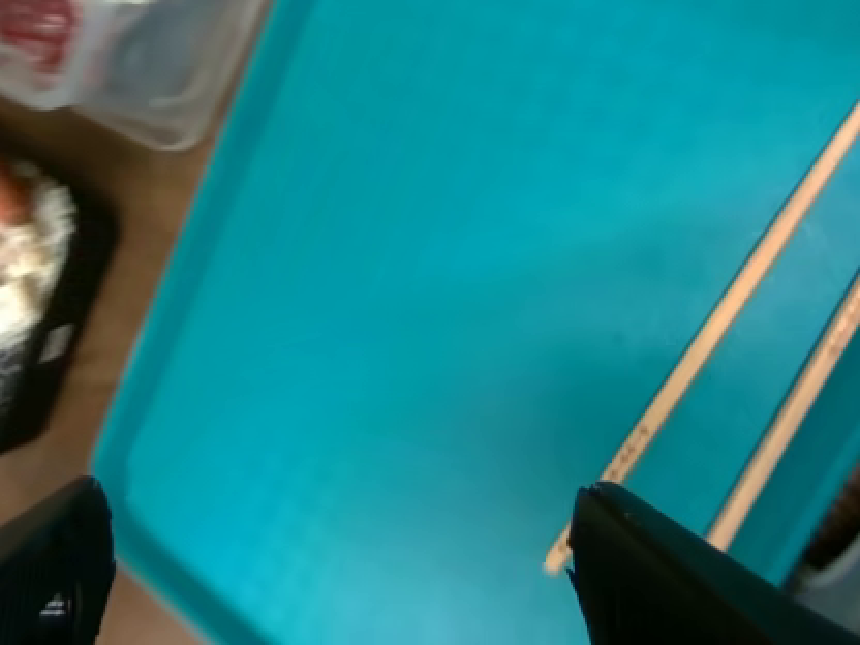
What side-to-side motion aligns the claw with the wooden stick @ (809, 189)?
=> 17.2 cm right.
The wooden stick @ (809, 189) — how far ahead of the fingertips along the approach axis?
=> About 16.5 cm.
